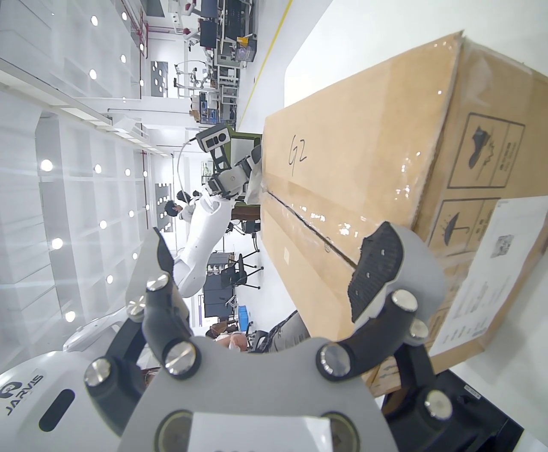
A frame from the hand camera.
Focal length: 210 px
Question: How far is the spot at pixel (73, 28) beyond the box at (355, 153) as seen from the camera? [centimeters] Format: JSON
Answer: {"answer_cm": 368.3}

Question: How far is the spot at pixel (98, 153) beyond the spot at pixel (336, 286) as seen from the camera? [centimeters] Format: JSON
Answer: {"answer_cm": 496.9}

Question: How far is the spot at pixel (49, 192) beyond the spot at pixel (326, 75) as seen from the camera? [centimeters] Format: JSON
Answer: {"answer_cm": 357.8}

